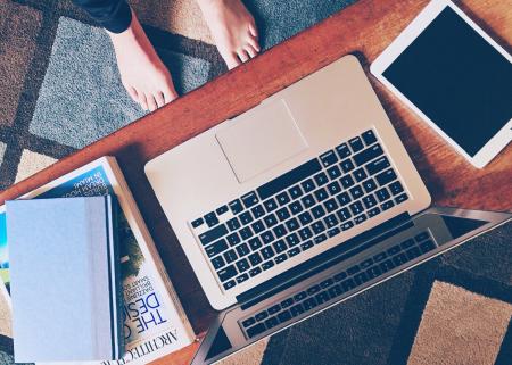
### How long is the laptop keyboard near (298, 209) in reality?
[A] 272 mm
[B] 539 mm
A

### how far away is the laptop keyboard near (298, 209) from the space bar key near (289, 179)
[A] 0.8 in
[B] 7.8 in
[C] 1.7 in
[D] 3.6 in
C

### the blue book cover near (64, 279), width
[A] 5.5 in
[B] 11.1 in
A

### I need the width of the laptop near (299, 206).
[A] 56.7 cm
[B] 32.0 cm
B

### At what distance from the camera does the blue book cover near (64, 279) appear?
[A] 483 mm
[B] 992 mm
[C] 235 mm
B

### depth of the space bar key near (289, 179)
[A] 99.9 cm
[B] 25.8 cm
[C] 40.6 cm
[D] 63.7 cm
A

